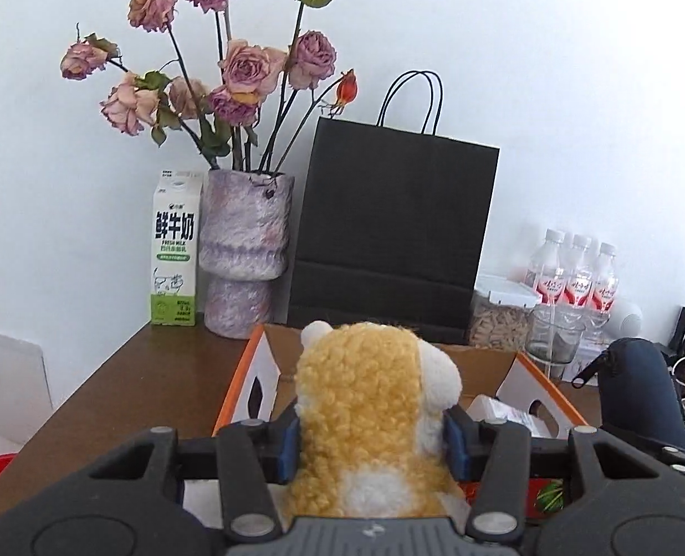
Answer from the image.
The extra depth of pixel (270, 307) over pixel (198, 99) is 0.108 meters.
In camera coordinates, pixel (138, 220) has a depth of 0.664 meters.
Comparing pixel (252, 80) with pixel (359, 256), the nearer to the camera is pixel (252, 80).
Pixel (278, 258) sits 0.581 meters from the camera.
